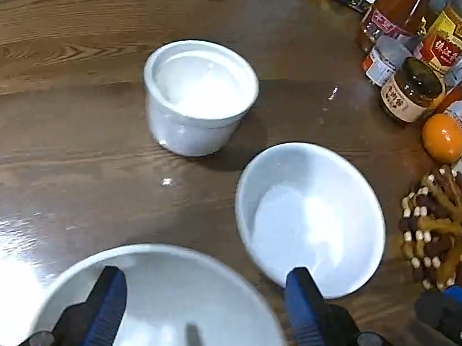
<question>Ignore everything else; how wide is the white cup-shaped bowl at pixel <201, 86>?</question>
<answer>7.9 cm</answer>
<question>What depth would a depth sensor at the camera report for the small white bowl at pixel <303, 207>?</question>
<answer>27.4 cm</answer>
